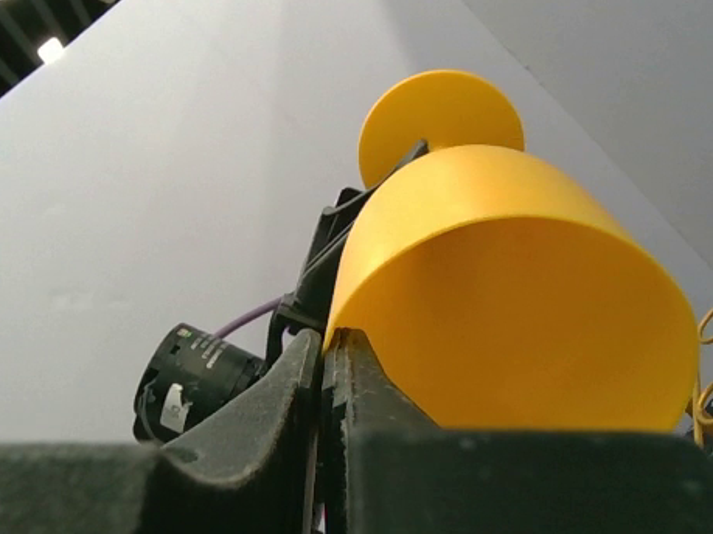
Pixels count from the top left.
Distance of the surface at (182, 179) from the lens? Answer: 30.2 in
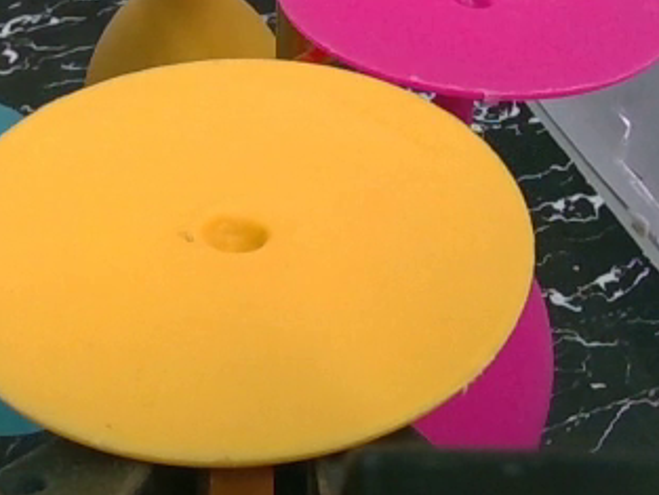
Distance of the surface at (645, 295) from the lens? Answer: 21.4 in
